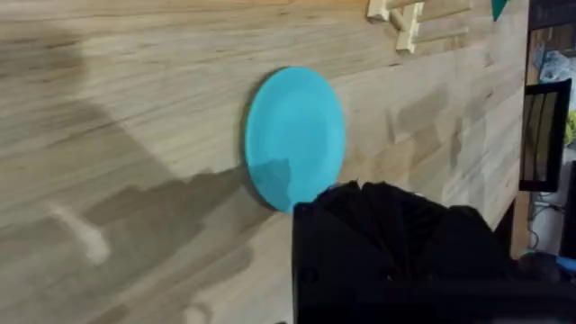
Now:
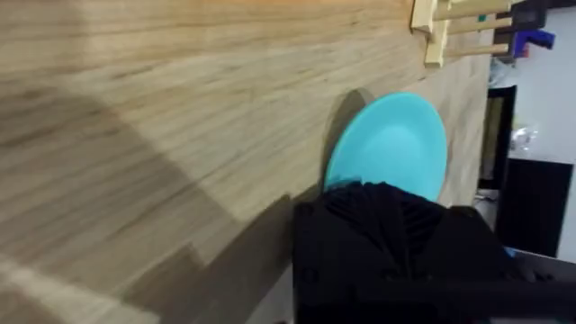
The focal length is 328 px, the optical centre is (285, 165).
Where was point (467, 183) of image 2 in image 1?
[495, 178]
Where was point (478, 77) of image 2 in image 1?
[504, 68]
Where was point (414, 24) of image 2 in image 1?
[370, 14]
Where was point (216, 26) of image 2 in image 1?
[129, 16]
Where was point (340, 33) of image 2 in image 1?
[266, 22]
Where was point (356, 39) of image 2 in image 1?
[288, 26]
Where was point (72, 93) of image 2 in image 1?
[17, 55]
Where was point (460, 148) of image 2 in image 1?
[475, 140]
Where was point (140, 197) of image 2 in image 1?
[69, 125]
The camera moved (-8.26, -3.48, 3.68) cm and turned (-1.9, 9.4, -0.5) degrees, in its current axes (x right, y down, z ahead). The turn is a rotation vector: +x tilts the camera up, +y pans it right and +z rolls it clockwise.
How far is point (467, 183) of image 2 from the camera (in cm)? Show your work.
Match in image 1: (495, 178)
Lens distortion: small
With the camera's turn undone = (495, 178) rotated by (1.9, -9.4, 0.5) degrees = (426, 168)
Disparity in x = 426 - 467 = -41 px
Pixels from centre = 426 - 285 = 141 px
Depth = (focal length × move right - pixels from centre × move ahead) / disparity = (328 × (-8.26) - 141 × 3.68) / (-41) = (-2709.28 - 518.88) / (-41) = -3228.16 / (-41) = 78.7 cm
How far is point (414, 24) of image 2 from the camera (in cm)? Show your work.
Match in image 1: (370, 14)
Lens distortion: small
With the camera's turn undone = (370, 14) rotated by (1.9, -9.4, 0.5) degrees = (317, 6)
Disparity in x = 317 - 414 = -97 px
Pixels from centre = 317 - 285 = 32 px
Depth = (focal length × move right - pixels from centre × move ahead) / disparity = (328 × (-8.26) - 32 × 3.68) / (-97) = (-2709.28 - 117.76) / (-97) = -2827.04 / (-97) = 29.1 cm
